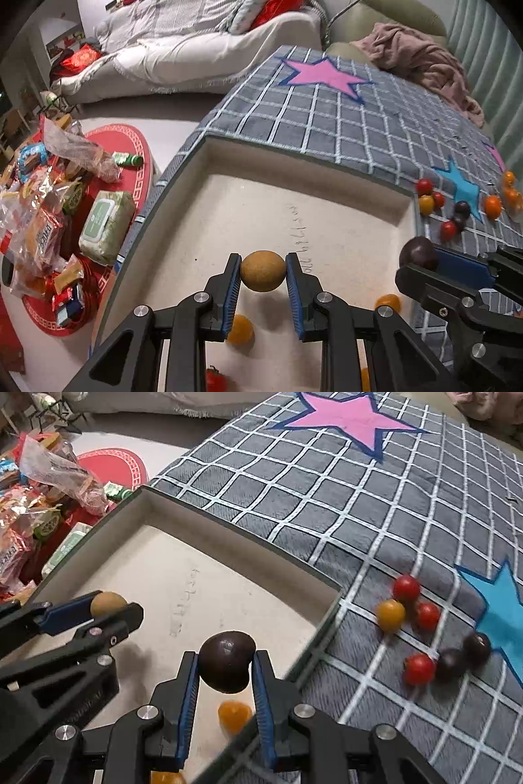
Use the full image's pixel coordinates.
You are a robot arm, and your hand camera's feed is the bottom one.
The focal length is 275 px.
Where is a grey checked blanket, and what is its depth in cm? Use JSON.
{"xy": [320, 501], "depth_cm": 23.7}
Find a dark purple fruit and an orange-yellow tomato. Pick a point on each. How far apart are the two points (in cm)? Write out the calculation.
Dark purple fruit: pixel (226, 663), depth: about 11.1 cm
Orange-yellow tomato: pixel (233, 715), depth: about 15.2 cm
Gap in the image plane: about 4.4 cm
Depth gap = 15.2 - 11.1 = 4.1 cm
Straight-line distance = sqrt(gap in the image plane^2 + depth gap^2) = sqrt(4.4^2 + 4.1^2) = 6.0 cm
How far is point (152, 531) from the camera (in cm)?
25.7
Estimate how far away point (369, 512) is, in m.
0.22
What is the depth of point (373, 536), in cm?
20.3
